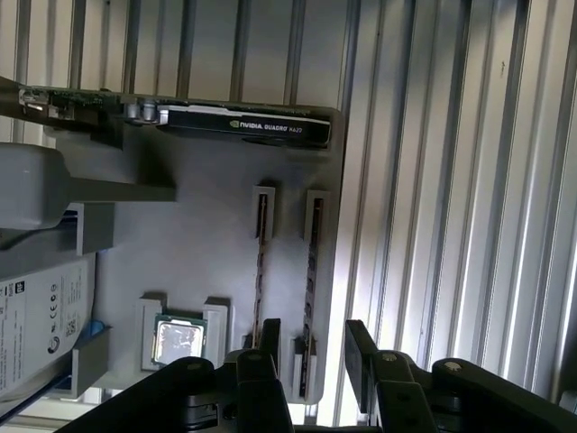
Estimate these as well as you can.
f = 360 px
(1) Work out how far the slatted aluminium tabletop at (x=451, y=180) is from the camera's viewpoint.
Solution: About 25.7 cm.
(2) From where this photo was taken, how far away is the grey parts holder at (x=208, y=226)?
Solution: About 25.3 cm.
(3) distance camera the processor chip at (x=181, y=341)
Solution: About 24.9 cm.
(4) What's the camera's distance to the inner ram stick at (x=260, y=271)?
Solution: About 25.1 cm.
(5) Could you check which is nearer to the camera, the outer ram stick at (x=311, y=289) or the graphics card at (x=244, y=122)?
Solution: The graphics card.
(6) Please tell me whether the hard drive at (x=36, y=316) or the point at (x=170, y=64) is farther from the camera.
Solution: The point at (x=170, y=64).
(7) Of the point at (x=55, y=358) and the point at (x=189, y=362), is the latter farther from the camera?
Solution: No.
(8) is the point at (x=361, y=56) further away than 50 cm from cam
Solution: No.
